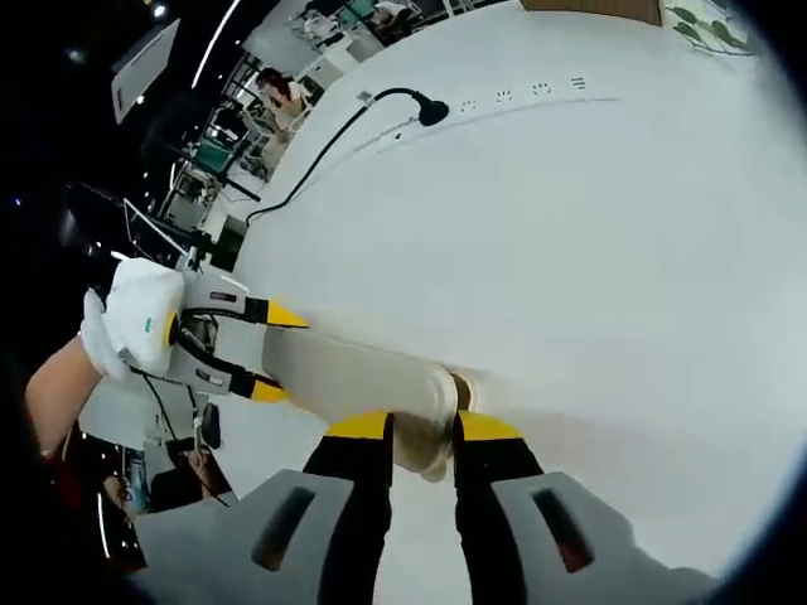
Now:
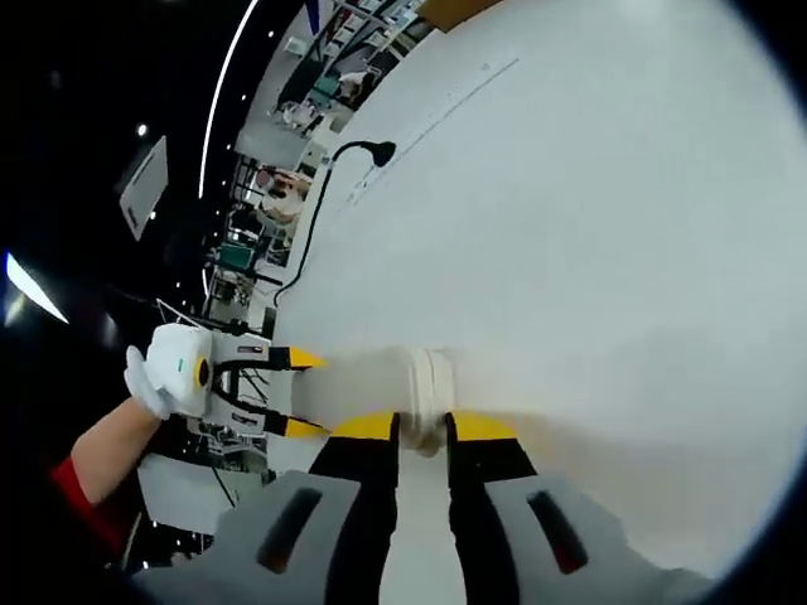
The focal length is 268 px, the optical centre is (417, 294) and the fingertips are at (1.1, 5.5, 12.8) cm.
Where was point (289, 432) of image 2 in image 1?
[256, 396]
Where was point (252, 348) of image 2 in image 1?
[227, 296]
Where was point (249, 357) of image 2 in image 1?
[221, 305]
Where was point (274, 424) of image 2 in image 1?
[240, 384]
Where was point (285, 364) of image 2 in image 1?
[261, 319]
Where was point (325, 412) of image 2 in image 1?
[303, 382]
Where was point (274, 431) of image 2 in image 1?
[239, 393]
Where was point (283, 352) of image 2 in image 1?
[261, 306]
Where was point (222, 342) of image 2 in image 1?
[194, 287]
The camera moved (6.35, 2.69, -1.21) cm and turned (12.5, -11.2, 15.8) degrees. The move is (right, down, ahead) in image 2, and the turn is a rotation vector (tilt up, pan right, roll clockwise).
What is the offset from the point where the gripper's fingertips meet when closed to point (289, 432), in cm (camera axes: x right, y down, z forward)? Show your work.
In image 1: (256, 396)
Lens distortion: too large to triangulate
Estimated depth ≈ 21.4 cm
Right of the camera ≈ -12.6 cm
Down from the camera ≈ 13.6 cm
From the fingertips = (right, down, depth) − fingertips = (-12.6, 13.6, 21.4) − (1.1, 5.5, 12.8) = (-13.7, 8.1, 8.6) cm
Between the fingers? no
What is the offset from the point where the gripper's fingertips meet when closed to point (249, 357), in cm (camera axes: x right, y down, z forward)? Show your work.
In image 1: (221, 305)
Lens distortion: too large to triangulate
Estimated depth ≈ 22.1 cm
Right of the camera ≈ -16.7 cm
Down from the camera ≈ 6.3 cm
From the fingertips = (right, down, depth) − fingertips = (-16.7, 6.3, 22.1) − (1.1, 5.5, 12.8) = (-17.8, 0.8, 9.3) cm
Between the fingers? no
